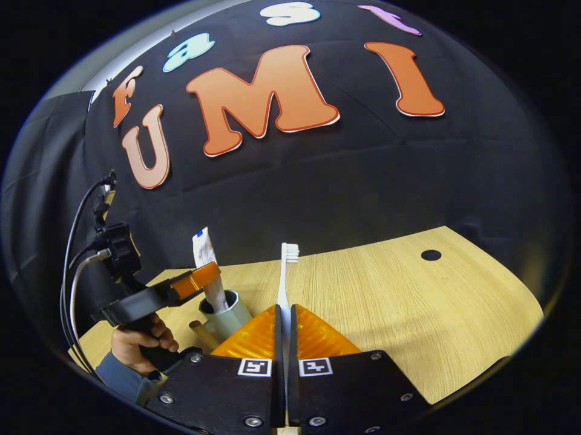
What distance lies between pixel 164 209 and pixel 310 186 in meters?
0.502

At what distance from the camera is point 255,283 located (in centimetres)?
46.6

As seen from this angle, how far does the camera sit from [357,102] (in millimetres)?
350

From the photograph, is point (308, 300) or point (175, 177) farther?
point (175, 177)

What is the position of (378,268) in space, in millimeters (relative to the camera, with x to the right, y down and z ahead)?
(202, 130, 399)

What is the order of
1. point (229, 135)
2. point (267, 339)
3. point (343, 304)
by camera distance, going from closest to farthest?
point (267, 339) < point (343, 304) < point (229, 135)

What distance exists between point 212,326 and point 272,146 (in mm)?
445

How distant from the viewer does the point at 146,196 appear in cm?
57.6

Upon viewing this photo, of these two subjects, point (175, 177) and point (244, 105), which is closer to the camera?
point (244, 105)

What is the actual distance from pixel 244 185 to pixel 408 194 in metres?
0.430

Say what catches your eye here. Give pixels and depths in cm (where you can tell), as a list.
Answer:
- pale green cup (227, 314): 23.9 cm
- wooden desktop (408, 302): 26.6 cm
- wooden handle (201, 334): 20.9 cm
- white toothbrush (284, 295)
- toothpaste tube (203, 248)

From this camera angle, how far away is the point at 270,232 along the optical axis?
54.8 cm

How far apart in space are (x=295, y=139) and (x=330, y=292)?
1.283ft

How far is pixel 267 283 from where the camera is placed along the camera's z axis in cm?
45.6

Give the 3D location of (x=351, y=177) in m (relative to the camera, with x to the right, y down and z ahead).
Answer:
(0.148, -0.108, 0.444)

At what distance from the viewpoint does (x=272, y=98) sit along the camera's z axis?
38.0cm

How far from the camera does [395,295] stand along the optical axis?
0.297 m

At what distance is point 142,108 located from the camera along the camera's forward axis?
0.435 metres
